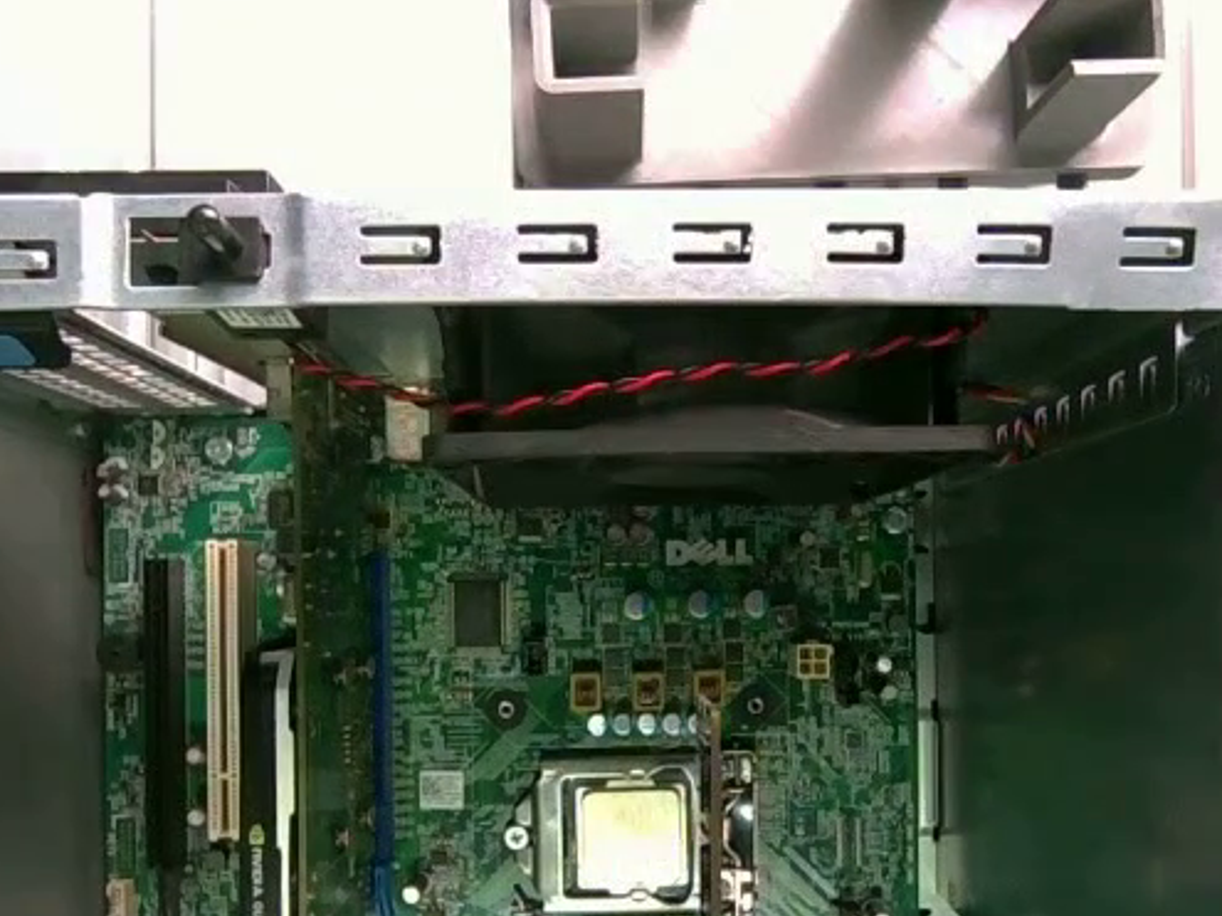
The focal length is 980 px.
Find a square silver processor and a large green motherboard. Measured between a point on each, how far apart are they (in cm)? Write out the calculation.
Square silver processor: pixel (615, 823), depth ≈ 28.9 cm
Large green motherboard: pixel (507, 680), depth ≈ 29.4 cm
Difference in the image plane ≈ 5.3 cm
Depth difference = 29.4 − 28.9 = 0.5 cm
Straight-line distance = √(difference in the image plane² + depth difference²) = √(5.3² + 0.5²) = 5.3 cm
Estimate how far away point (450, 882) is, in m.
0.293
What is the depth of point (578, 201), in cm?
13.7
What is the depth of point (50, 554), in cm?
26.8
